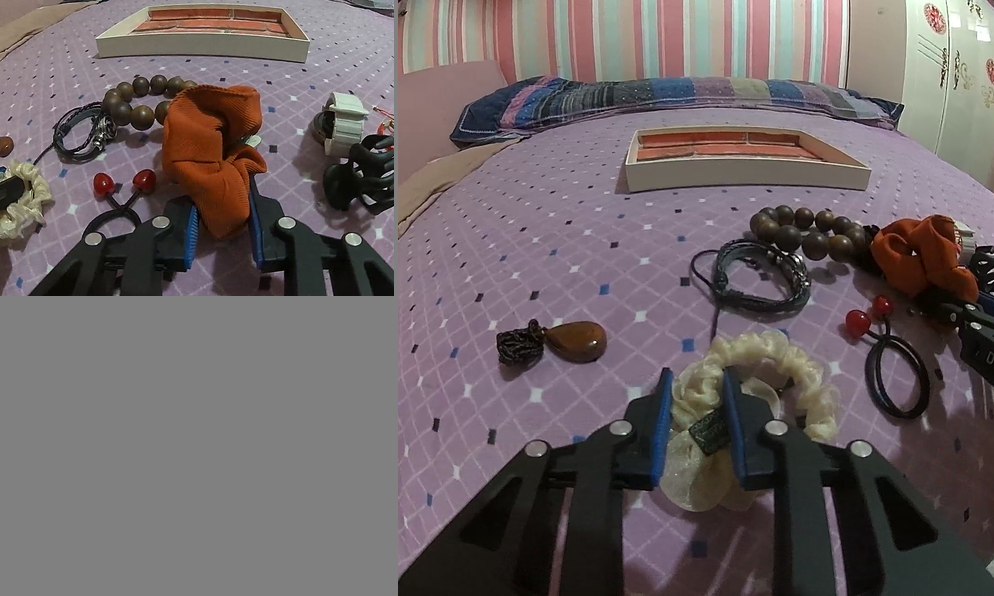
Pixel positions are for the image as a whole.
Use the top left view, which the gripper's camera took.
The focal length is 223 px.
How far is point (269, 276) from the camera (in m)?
0.099
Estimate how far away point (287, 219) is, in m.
0.075
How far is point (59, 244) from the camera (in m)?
0.104
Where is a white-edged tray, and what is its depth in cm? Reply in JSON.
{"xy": [199, 47], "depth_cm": 29.8}
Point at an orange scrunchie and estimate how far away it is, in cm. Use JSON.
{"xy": [209, 145], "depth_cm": 9.4}
